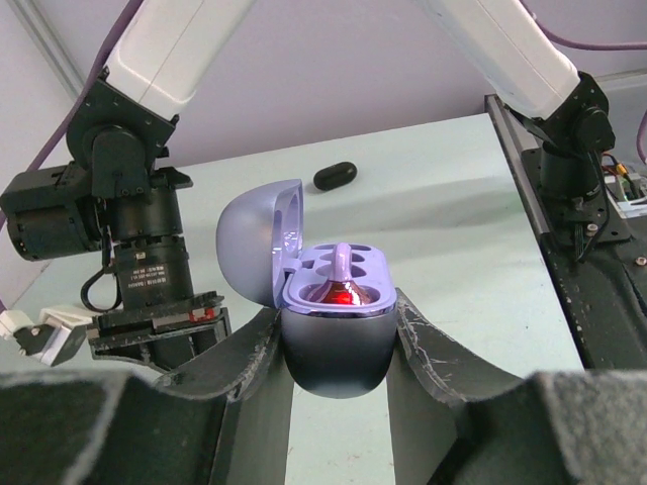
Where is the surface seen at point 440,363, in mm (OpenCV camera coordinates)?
(21, 22, 78)

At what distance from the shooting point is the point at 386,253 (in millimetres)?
511

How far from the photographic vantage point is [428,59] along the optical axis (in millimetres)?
719

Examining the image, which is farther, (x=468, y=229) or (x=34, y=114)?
(x=34, y=114)

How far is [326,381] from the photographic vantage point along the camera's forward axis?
0.235ft

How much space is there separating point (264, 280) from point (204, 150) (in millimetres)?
842

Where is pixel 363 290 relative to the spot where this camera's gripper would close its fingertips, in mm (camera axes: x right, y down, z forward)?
(2, -8, -47)

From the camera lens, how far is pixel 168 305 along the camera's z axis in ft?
1.152

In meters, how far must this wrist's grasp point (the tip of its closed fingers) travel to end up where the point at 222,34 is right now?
0.236

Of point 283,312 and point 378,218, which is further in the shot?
point 378,218

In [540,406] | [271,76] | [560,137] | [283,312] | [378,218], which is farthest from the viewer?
[271,76]

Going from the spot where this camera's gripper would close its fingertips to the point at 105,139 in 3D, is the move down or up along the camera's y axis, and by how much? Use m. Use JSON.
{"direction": "up", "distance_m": 0.092}

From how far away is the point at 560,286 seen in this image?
0.406 metres

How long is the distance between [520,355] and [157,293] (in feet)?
1.013

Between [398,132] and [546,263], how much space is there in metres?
0.374

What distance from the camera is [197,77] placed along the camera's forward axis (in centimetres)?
31.4

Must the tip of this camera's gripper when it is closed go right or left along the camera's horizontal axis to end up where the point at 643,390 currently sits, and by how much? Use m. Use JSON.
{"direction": "right", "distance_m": 0.018}

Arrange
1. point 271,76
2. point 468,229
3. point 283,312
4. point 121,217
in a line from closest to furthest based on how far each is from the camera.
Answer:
point 283,312 → point 121,217 → point 468,229 → point 271,76

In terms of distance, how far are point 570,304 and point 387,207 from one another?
26.1 centimetres

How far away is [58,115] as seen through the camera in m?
0.793

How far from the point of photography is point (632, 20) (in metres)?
0.639

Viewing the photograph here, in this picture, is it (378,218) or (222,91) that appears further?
(222,91)

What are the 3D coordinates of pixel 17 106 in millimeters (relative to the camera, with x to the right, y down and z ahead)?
(-488, -217, 719)

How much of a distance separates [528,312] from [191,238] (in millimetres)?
464

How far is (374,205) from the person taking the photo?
0.590 meters

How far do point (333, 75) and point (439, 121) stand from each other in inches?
8.23

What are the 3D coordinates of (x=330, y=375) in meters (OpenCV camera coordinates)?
(0.001, 0.023, 0.076)
